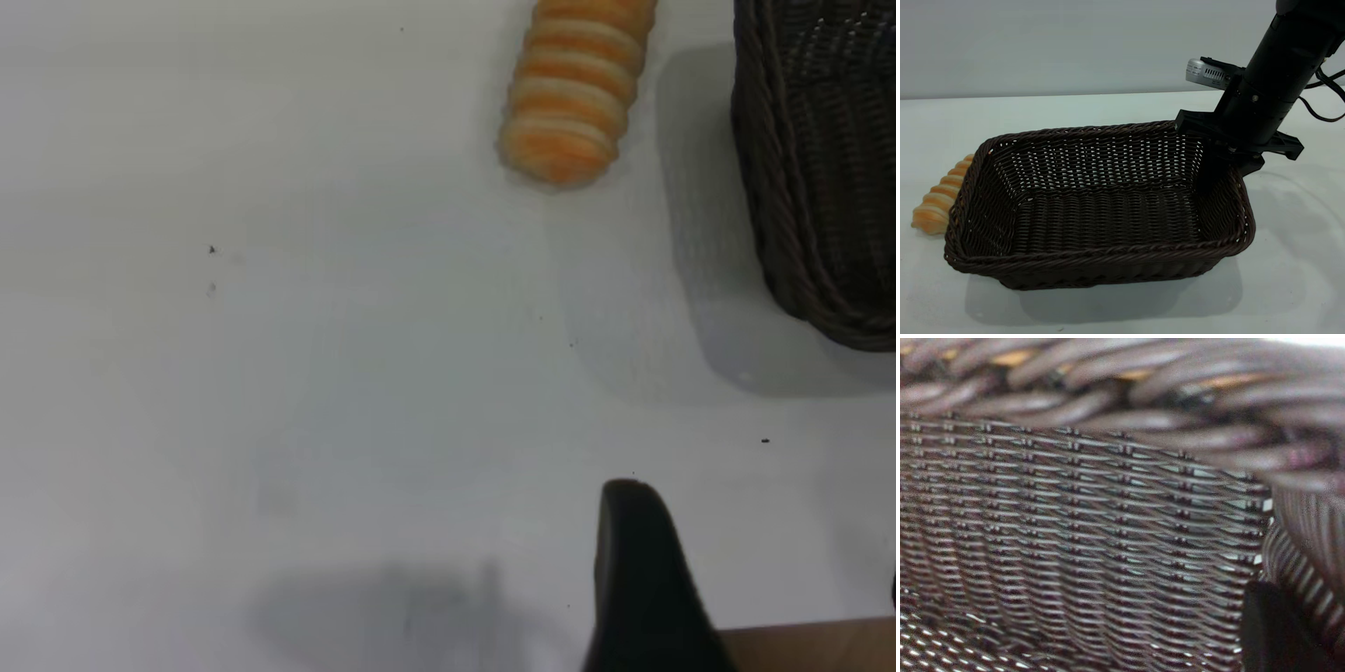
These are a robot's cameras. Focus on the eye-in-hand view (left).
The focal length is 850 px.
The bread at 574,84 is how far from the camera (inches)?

The bread at 574,84 sits about 17.2 in away.

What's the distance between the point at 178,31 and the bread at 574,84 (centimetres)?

Roughly 22.2 cm in a straight line.

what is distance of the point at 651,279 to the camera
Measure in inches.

The depth is 17.9 in.

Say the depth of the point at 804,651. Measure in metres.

Depth: 0.411 m.

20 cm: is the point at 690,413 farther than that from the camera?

yes

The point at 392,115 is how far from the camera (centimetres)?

About 47.2 cm.

